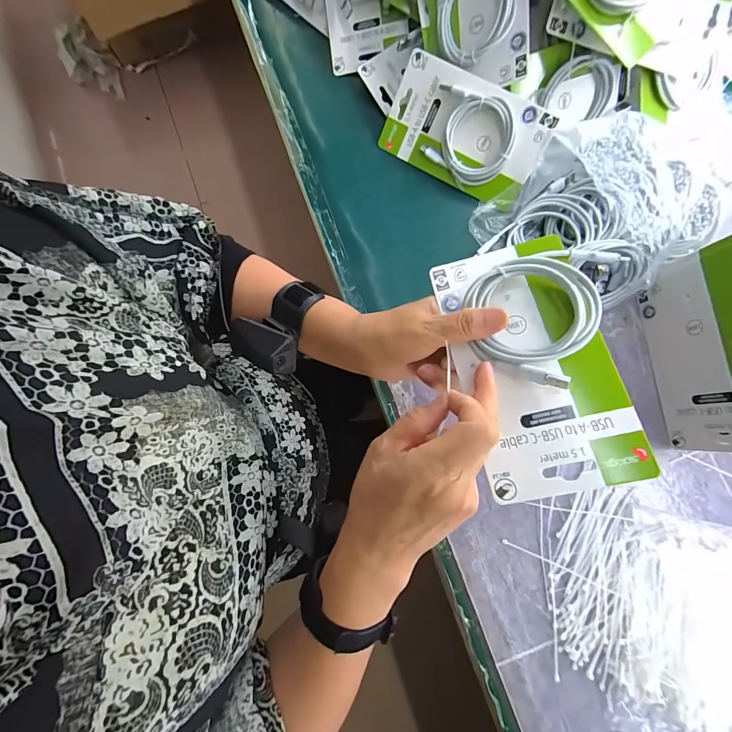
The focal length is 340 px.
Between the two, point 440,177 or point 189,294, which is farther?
point 440,177

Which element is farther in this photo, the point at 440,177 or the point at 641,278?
the point at 440,177

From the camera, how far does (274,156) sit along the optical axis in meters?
1.58

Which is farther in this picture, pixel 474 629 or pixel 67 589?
pixel 474 629

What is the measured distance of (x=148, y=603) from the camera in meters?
0.19

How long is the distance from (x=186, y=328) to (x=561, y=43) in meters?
0.47

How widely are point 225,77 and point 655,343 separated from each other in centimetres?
170.5

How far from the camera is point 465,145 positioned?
1.310 feet

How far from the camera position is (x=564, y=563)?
1.096 feet

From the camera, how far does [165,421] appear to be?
0.22 meters

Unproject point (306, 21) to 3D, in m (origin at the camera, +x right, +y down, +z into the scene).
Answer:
(-0.080, -0.465, 0.463)

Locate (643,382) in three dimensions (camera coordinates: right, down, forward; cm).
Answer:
(30.5, 1.8, 37.8)

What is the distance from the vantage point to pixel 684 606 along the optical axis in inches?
12.53

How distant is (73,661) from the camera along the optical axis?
0.516 ft

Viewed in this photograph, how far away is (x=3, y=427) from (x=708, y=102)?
2.159 ft

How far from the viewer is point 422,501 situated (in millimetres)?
195

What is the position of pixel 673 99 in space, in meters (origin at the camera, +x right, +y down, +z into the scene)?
(0.334, -0.290, 0.373)

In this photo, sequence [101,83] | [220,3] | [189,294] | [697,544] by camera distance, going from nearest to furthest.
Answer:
[189,294] < [697,544] < [220,3] < [101,83]

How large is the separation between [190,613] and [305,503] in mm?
216

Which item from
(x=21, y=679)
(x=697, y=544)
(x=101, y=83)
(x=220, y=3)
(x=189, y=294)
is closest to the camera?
(x=21, y=679)

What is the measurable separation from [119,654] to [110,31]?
1.77 m

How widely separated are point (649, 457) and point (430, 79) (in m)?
0.43

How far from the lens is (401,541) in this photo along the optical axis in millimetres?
211
